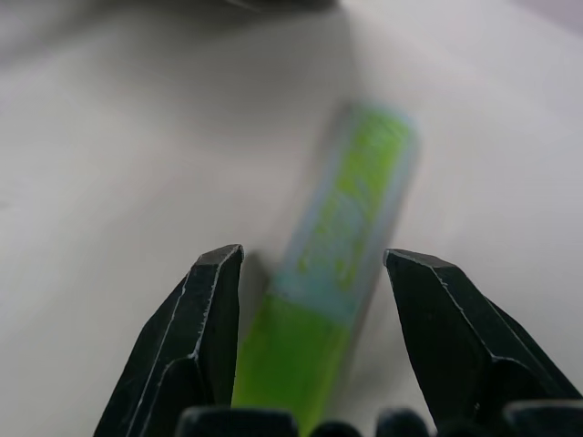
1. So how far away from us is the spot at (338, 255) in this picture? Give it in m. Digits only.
0.120
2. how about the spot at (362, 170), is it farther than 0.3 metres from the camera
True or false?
false
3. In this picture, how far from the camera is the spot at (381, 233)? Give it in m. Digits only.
0.126
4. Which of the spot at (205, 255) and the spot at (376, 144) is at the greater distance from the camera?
spot at (376, 144)
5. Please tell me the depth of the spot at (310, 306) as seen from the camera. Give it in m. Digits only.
0.111
